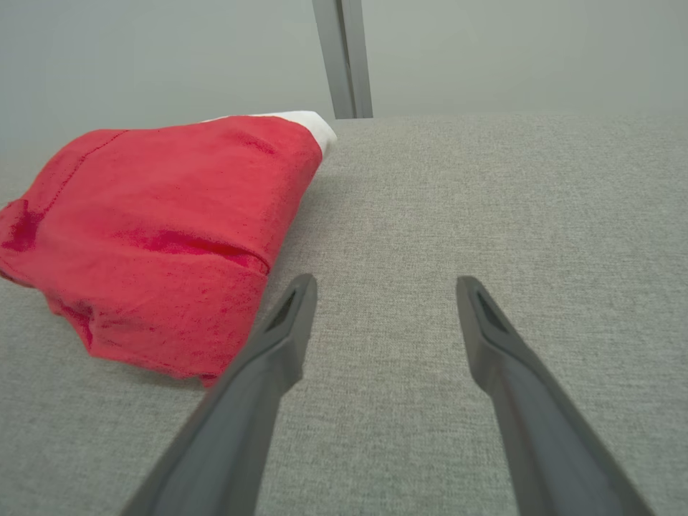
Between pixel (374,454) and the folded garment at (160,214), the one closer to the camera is pixel (374,454).
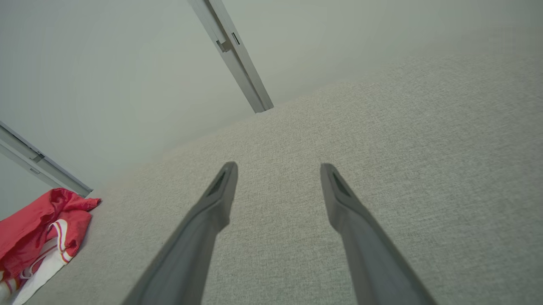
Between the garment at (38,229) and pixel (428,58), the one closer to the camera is pixel (428,58).
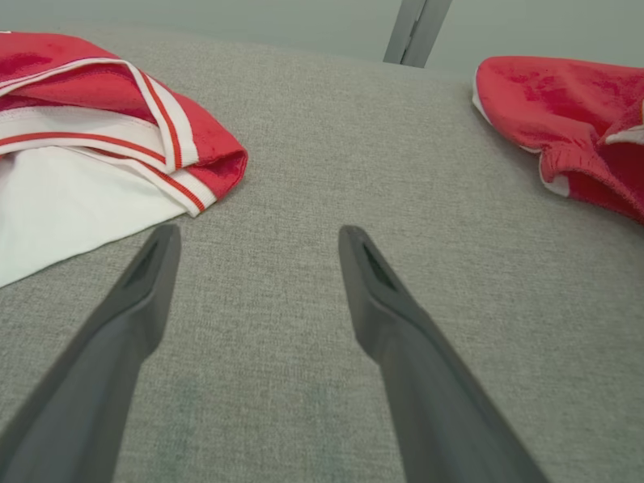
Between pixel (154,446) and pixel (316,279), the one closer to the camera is pixel (154,446).
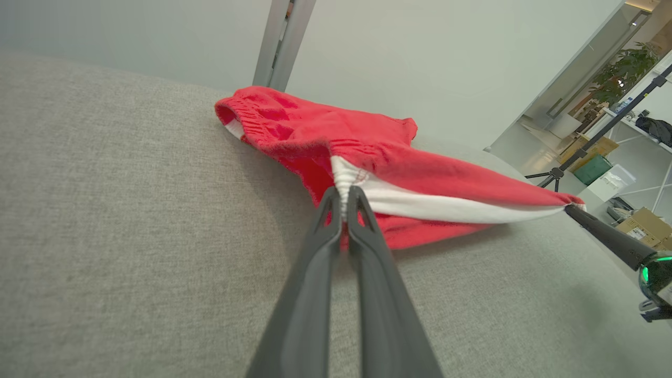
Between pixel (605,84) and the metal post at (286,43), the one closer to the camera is the metal post at (286,43).
